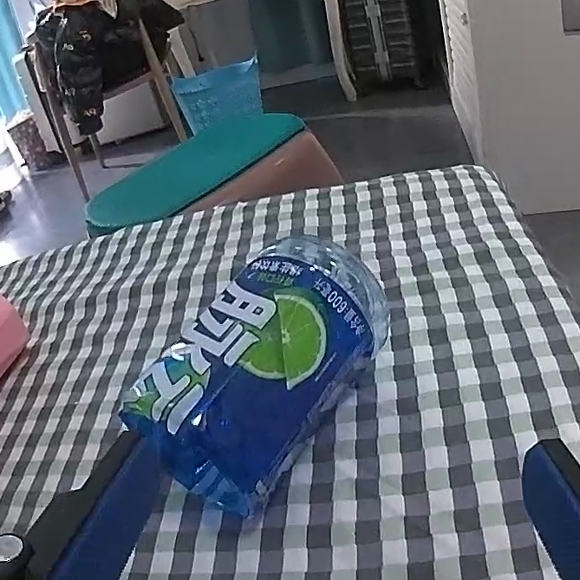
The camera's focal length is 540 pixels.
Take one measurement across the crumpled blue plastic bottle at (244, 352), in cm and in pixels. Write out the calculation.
True size ≈ 6.4 cm
Edges: (197, 317), (325, 414)
Size in pixels = √((325 - 197)² + (414 - 317)²) = 161 px
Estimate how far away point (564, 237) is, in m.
1.19
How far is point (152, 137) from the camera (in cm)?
242.8
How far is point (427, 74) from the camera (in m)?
2.21
